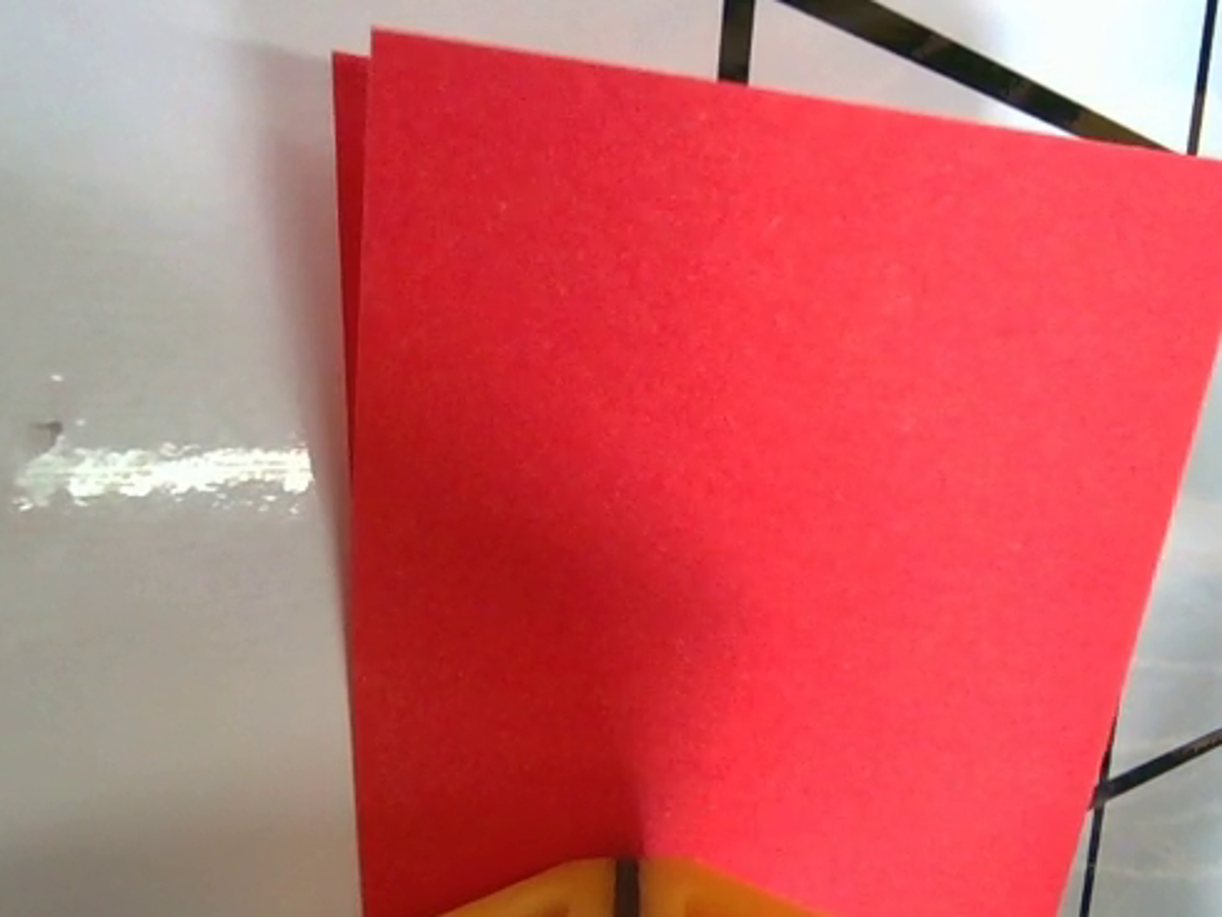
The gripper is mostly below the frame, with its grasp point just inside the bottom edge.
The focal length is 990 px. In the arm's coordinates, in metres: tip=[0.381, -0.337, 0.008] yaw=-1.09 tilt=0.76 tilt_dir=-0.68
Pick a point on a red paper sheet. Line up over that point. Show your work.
Red paper sheet: pixel (775, 412)
Spot straight below the gripper: (612, 894)
Offset right in the picture ~ 0.004 m
Offset up in the picture ~ 0.046 m
Picture right, in the arm's axes = (cos(yaw), sin(yaw)) = (cos(-1.09), sin(-1.09)) = (0.462, -0.887)
Picture up, in the arm's axes = (-sin(yaw), cos(yaw)) = (0.887, 0.462)
Move = offset right * picture right + offset up * picture up = 0.004 * (0.462, -0.887) + 0.046 * (0.887, 0.462) = (0.043, 0.018) m
Goal = tip + move = (0.381, -0.337) + (0.043, 0.018) = (0.424, -0.319) m
Distance to move = sqrt(0.043**2 + 0.018**2) = 0.047 m
Already lined up (within 0.02 m)? 0.047 >= 0.02, so no
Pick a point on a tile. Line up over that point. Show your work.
Tile: pixel (1220, 637)
Spot straight below the gripper: (612, 894)
Offset right in the picture ~ 0.152 m
Offset up in the picture ~ -0.002 m
Picture right, in the arm's axes = (cos(yaw), sin(yaw)) = (cos(-1.09), sin(-1.09)) = (0.462, -0.887)
Picture up, in the arm's axes = (-sin(yaw), cos(yaw)) = (0.887, 0.462)
Move = offset right * picture right + offset up * picture up = 0.152 * (0.462, -0.887) + (-0.002) * (0.887, 0.462) = (0.068, -0.136) m
Goal = tip + move = (0.381, -0.337) + (0.068, -0.136) = (0.449, -0.473) m
Distance to move = sqrt(0.068**2 + (-0.136)**2) = 0.152 m
Already lined up (within 0.02 m)? 0.152 >= 0.02, so no
